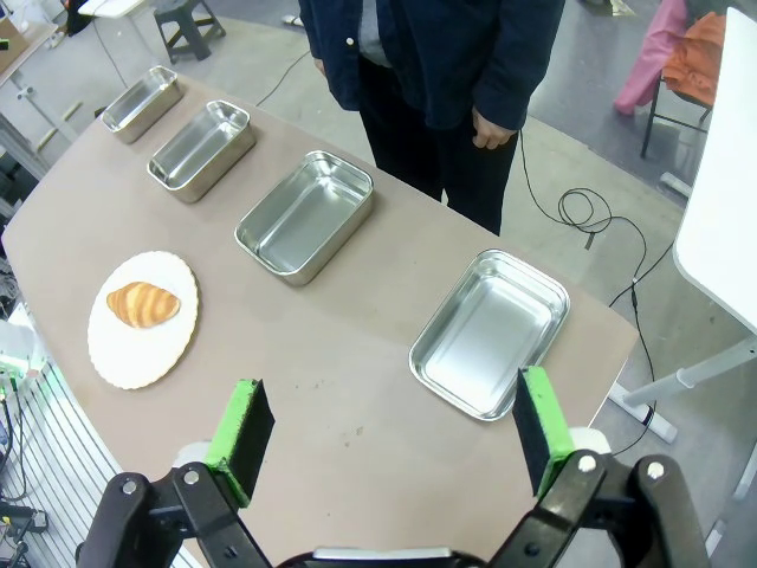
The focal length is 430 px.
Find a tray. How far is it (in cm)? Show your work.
Position in the image: (301, 224)
Edges: (263, 264), (352, 164)
Size in the image = sqrt((352 - 263)^2 + (264 - 164)^2) = 134 px
True size: about 18.9 cm
Depth = focal length * true size / size in the image = 430 * 18.9 / 134 = 60.6 cm
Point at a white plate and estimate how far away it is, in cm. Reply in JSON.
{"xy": [130, 357], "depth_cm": 57.0}
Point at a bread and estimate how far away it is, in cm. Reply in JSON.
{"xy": [140, 304], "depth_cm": 56.5}
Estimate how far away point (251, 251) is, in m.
0.566
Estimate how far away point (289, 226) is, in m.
0.623
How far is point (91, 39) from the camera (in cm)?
274.5
